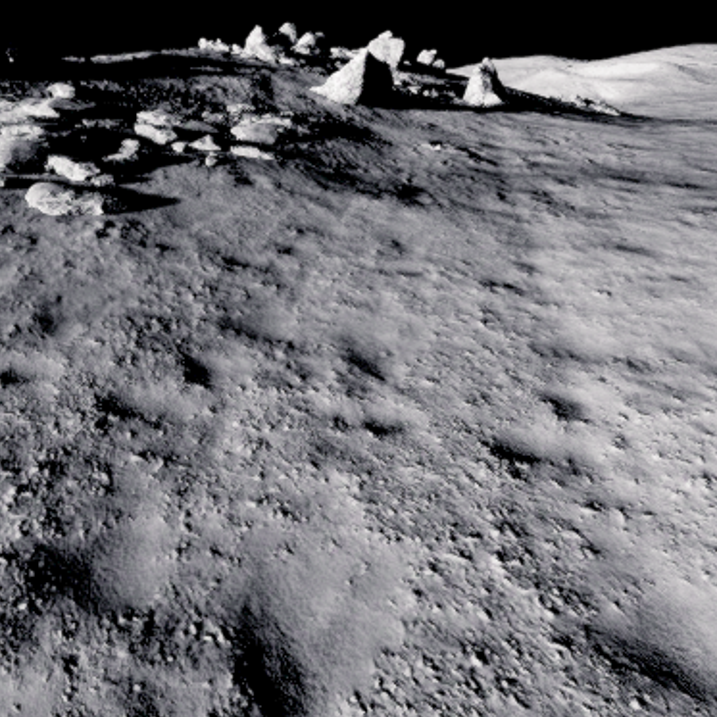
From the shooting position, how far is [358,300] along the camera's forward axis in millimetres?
9054

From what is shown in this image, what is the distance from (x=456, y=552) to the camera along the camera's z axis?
4.94m

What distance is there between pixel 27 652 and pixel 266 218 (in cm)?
929

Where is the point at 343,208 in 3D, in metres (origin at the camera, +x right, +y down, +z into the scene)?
(-0.34, -3.23, 13.06)

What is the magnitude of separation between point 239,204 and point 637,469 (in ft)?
31.4

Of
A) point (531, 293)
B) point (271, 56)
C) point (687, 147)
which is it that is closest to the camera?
point (531, 293)

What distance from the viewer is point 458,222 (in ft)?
40.7

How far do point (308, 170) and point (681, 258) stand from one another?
29.6 ft

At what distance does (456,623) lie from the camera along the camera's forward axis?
14.4ft

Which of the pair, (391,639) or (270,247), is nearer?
(391,639)

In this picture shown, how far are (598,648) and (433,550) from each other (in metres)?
1.32

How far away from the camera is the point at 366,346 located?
7.85 m

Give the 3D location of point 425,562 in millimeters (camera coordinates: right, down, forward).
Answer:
(519, 1576, 4855)

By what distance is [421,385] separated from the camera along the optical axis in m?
7.07

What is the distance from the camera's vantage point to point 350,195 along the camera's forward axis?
13993 millimetres

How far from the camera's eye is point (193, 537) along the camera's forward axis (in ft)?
16.7

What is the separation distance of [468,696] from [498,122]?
2475cm

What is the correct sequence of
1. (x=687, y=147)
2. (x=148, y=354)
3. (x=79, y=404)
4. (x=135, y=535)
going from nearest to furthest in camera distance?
(x=135, y=535) < (x=79, y=404) < (x=148, y=354) < (x=687, y=147)

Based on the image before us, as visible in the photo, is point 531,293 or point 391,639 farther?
point 531,293

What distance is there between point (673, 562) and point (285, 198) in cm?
1053

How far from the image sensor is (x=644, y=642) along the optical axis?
4251 mm

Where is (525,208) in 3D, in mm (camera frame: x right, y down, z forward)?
(3643, -3301, 13386)
